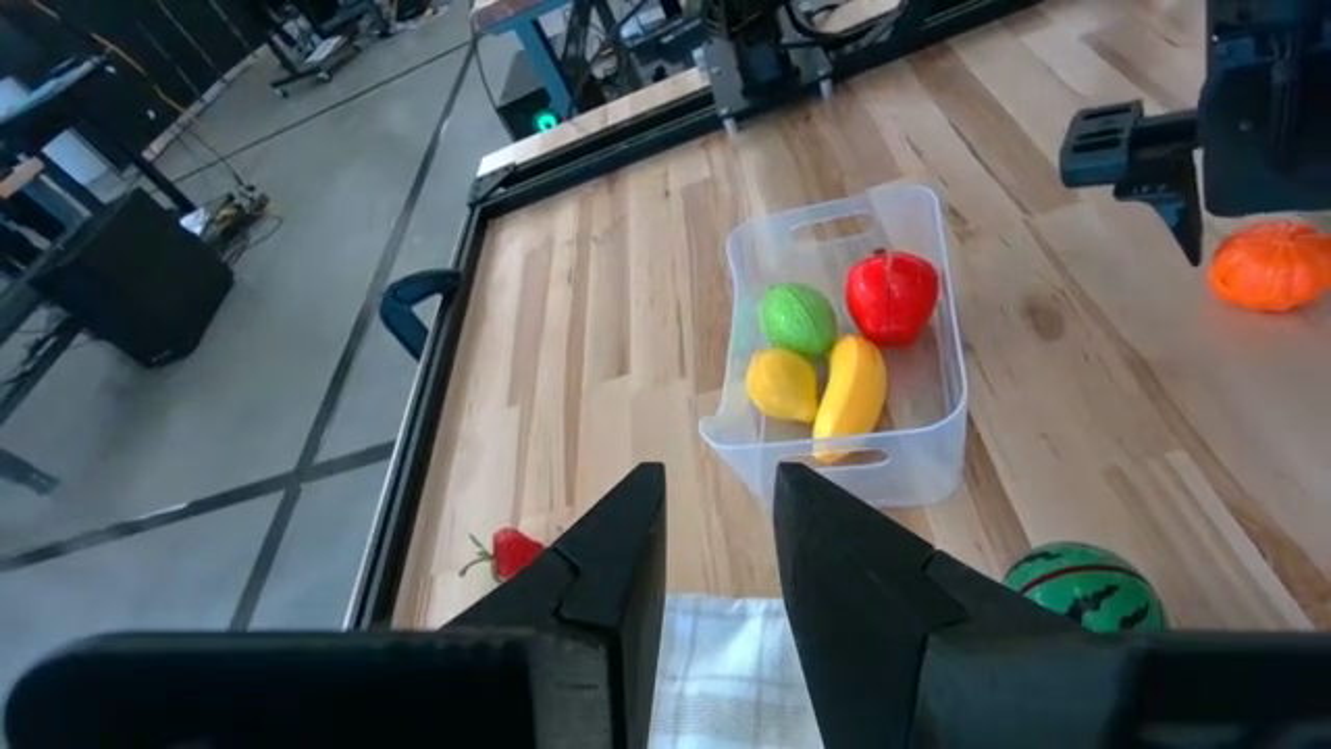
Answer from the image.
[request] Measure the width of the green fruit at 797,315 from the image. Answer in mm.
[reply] About 52 millimeters, judging by the image.
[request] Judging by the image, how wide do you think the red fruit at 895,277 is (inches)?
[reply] That'd be about 2.0 inches.
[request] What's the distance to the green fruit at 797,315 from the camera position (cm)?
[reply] I'd say 43.2 centimeters.
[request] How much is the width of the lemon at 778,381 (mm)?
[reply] Around 42 millimeters across.
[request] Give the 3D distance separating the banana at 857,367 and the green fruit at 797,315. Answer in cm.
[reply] 5.6 centimeters
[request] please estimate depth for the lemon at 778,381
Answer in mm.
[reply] Maybe 410 millimeters.
